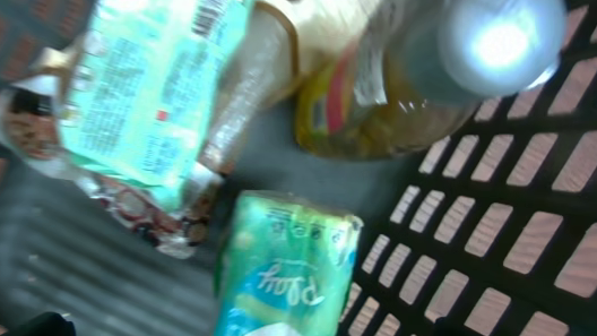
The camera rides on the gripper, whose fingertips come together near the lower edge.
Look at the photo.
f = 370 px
**Question:** Under 8 centimeters from my fingertips to the packet at column 286, row 260? Return a boolean.
**Answer:** true

**Question:** Before grasping, in my camera's picture, do I need to go up or down to point straight at the bottle at column 447, row 53?
**Answer:** up

**Question:** In a straight line, how far is the basket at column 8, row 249 from the fingertips (centimetres)? Roughly is fine.
**Answer:** 22 centimeters

**Question:** How far ahead of the fingertips is the bottle at column 447, row 53, measured along the gripper's pointing direction (centimetres)? Roughly is fine.
**Answer:** 3 centimeters

**Question:** How far left or right of the fingertips is the bottle at column 447, row 53 (centimetres)? Roughly is fine.
**Answer:** 5 centimeters right

